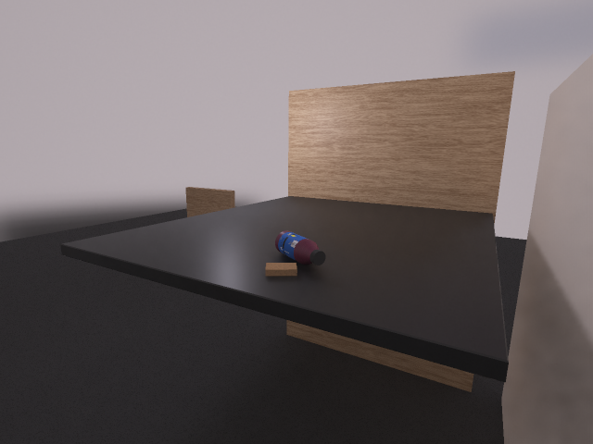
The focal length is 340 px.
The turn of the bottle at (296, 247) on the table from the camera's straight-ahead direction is 31°.
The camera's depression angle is 12°.
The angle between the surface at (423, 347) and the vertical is 0°.
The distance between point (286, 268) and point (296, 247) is 2.6 in.
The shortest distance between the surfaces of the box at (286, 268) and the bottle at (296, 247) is 0.5 in.
